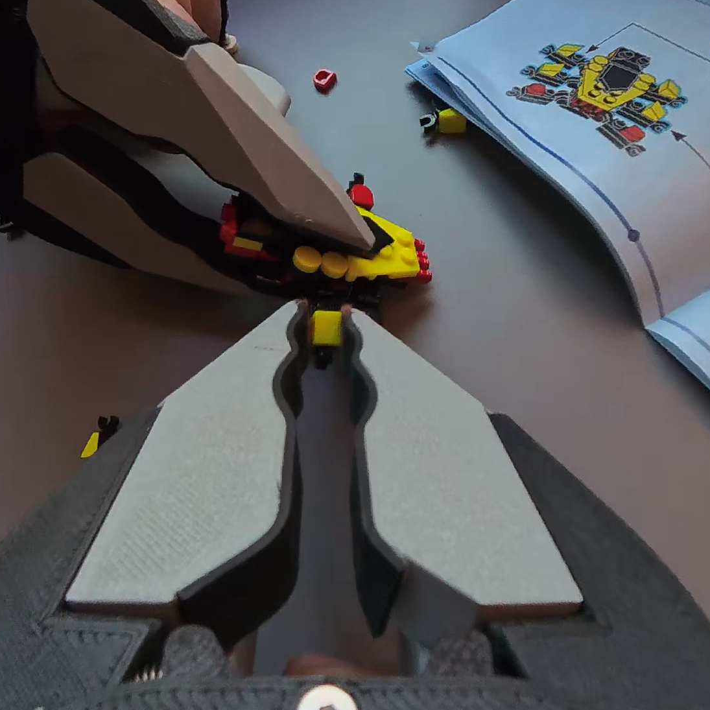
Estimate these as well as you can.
- For this image, determine the depth of the point at <165, 216>.
- about 0.157 metres
- distance from camera to the point at <299, 636>?
- about 0.145 metres
- Is the point at <468, 231> more distant from the camera than 0.4 metres? (yes/no)
- no
- Judging by depth only, is the point at <297, 107> nearer to the viewer than the point at <701, 94>? (yes/no)
- no
- What distance is the point at <295, 111> from the camera at?
- about 0.210 metres
- Depth of the point at <229, 422> from the viewer?
- about 0.091 metres
- Taking depth into account, what's the distance between the point at <229, 422> and the point at <468, 231>?
- about 0.119 metres
- Not the pixel distance, the real one: how far is the point at <295, 111> from the point at <701, 94>?
- about 0.136 metres
